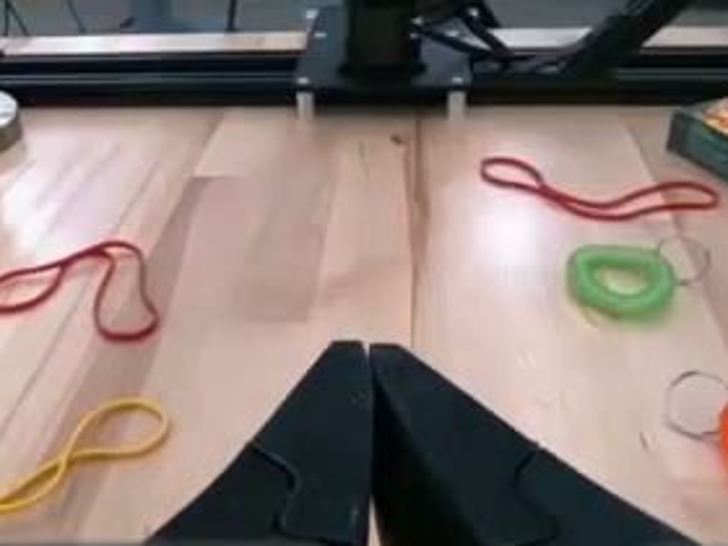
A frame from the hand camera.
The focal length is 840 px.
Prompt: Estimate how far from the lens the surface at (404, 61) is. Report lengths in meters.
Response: 0.604

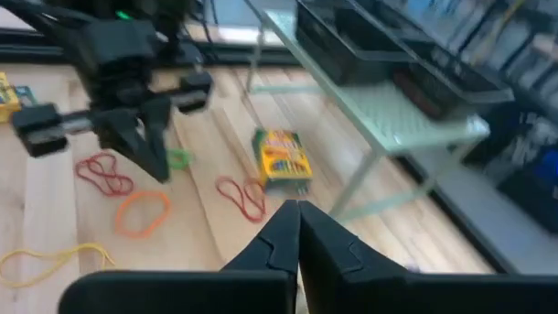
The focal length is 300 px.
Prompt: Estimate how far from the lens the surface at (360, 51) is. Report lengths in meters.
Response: 0.475

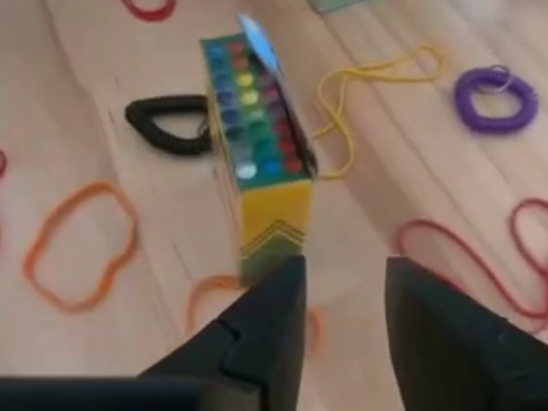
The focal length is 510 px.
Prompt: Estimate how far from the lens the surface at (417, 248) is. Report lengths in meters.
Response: 0.268

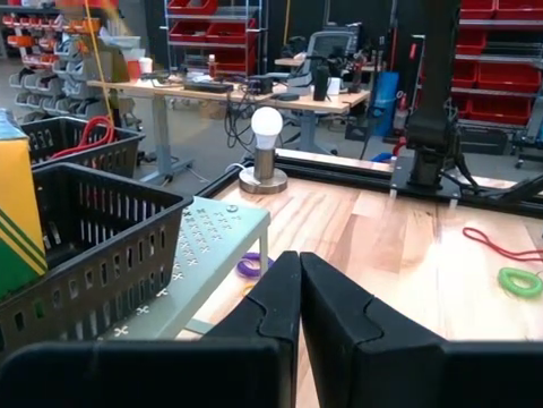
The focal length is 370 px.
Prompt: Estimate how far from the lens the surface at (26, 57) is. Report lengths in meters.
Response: 2.830

